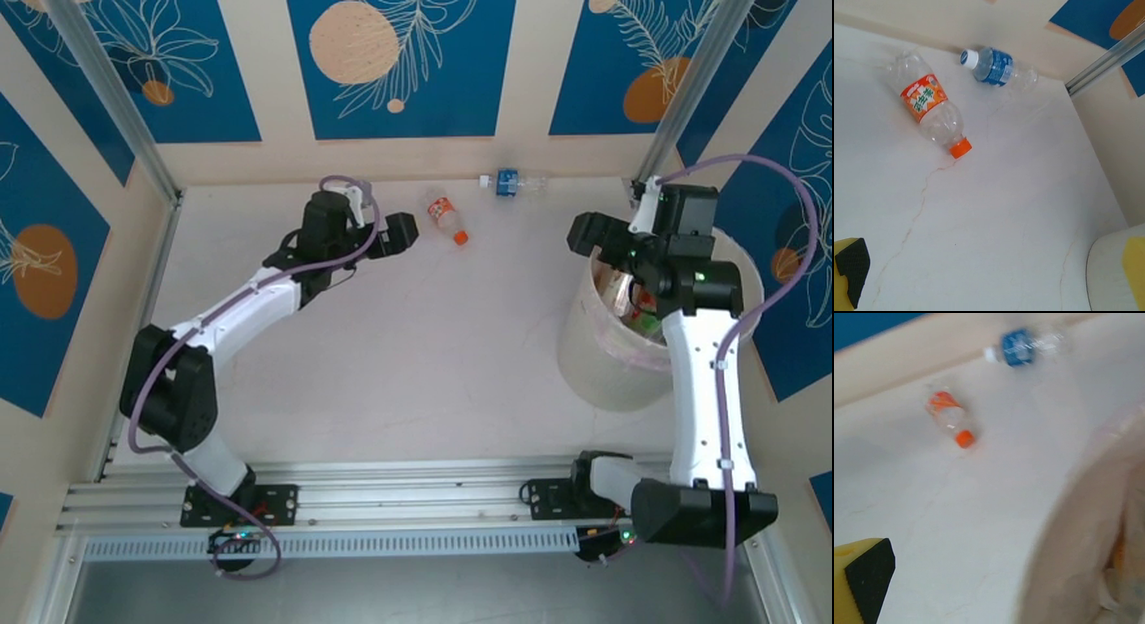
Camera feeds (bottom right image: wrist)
Q1. What distance along the pointing axis separates the jaws from the orange-labelled bottle at pixel (945, 412)? Round it.
A1. Still 0.41 meters.

Q2. Estimate the left/right move needed to align the gripper with the orange-labelled bottle at pixel (945, 412). Round it.
A2. From here, 0.14 meters left.

